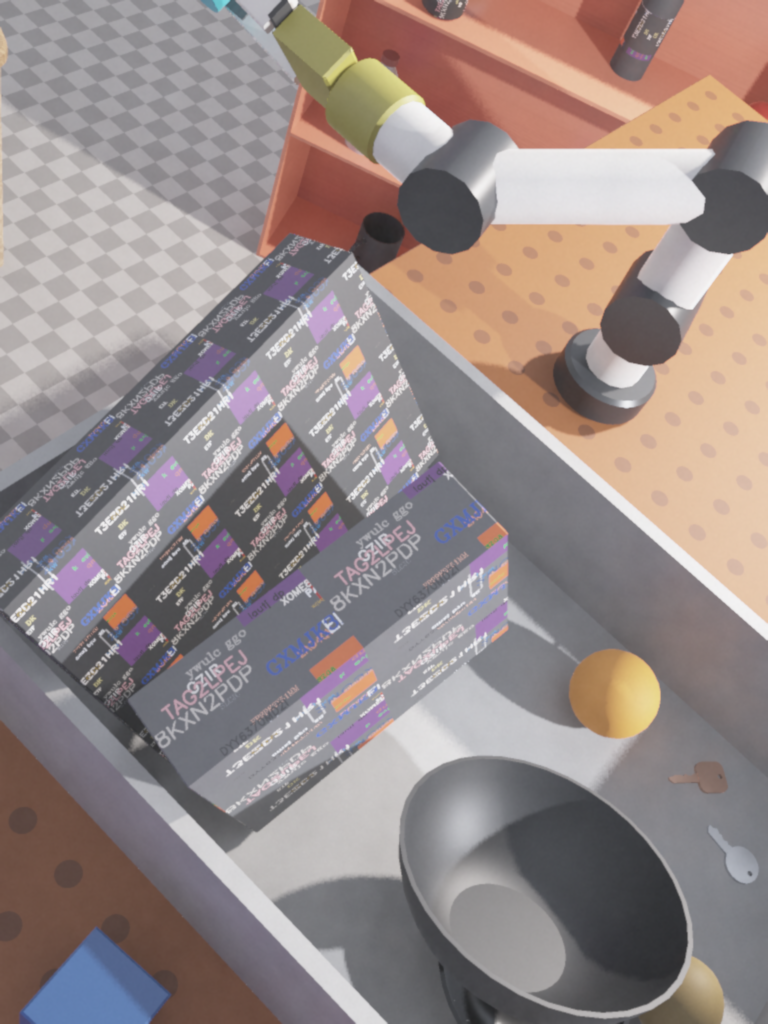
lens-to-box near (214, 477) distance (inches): 24
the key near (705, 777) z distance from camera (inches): 32
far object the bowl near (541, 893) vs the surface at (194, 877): bowl near (541, 893)
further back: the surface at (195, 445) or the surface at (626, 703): surface at (626, 703)
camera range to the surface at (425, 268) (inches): 41
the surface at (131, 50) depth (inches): 95
